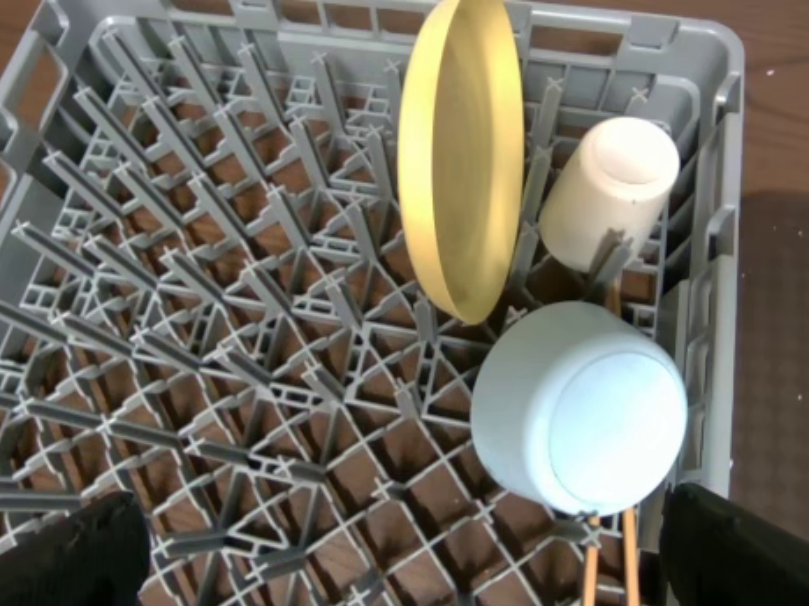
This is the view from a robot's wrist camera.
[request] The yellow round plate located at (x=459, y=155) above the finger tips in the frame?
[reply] yes
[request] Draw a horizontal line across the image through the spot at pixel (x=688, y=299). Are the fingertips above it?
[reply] no
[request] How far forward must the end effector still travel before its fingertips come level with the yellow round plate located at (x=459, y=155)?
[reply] 11.0 in
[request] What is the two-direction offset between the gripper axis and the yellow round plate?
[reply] right: 1.5 in, then up: 0.3 in
